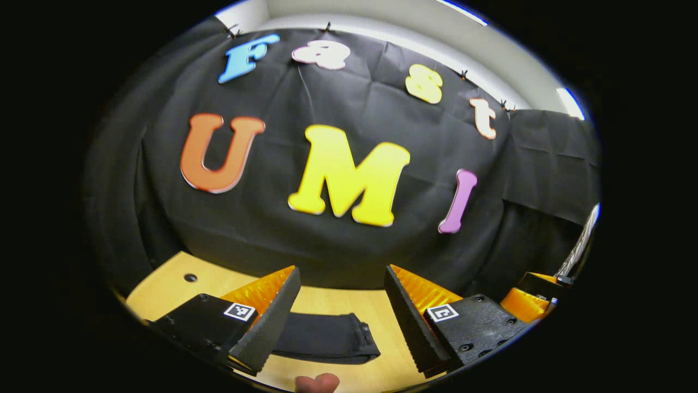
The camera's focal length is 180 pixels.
In this image, is point (413,125) over 80 cm away from the camera? Yes or no?
no

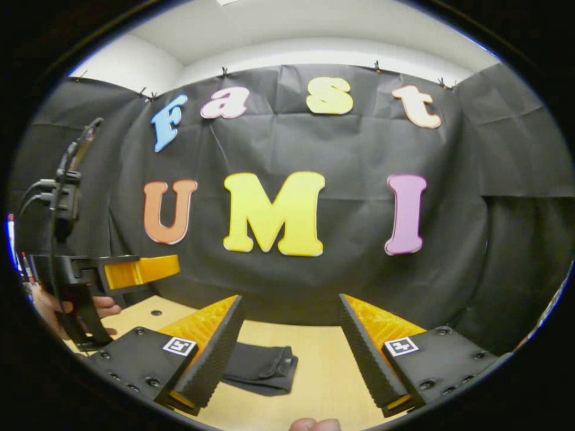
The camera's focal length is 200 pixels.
In this image, is point (154,290) over 56 cm away from the camera? Yes or no?
yes

